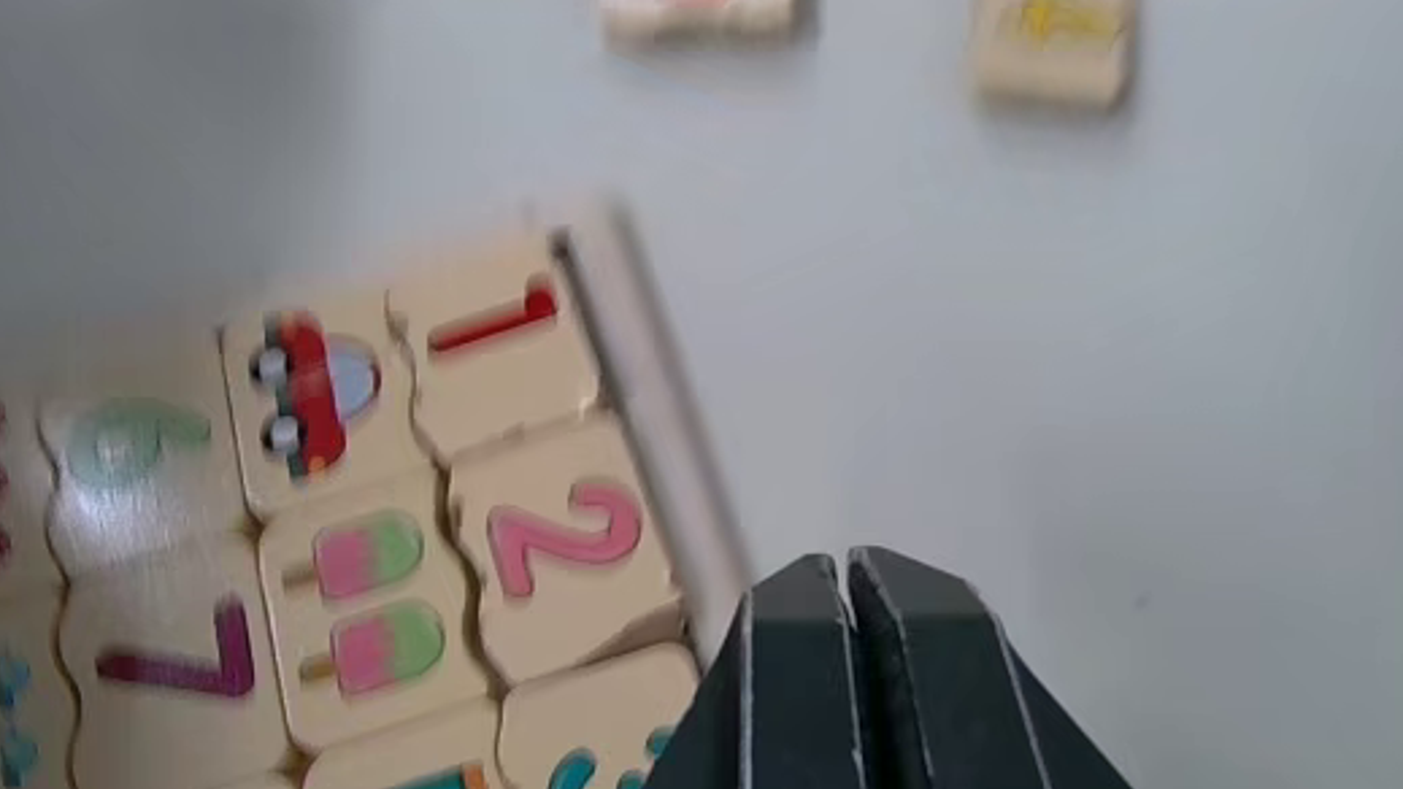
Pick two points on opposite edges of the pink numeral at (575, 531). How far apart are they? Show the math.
True size ≈ 2.2 cm
Opposite edges: (496, 558), (640, 510)
Apparent size = √((640 − 496)² + (558 − 510)²) = 152 px
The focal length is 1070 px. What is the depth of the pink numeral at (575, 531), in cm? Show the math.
Distance = focal length × true size / apparent size = 1070 × 2.2 / 152 = 15.5 cm
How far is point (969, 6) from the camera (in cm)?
19.4
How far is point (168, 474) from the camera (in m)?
0.16
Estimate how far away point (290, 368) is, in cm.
16.6
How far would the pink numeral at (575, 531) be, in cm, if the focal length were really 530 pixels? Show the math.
Distance = focal length × true size / apparent size = 530 × 2.2 / 152 = 7.7 cm
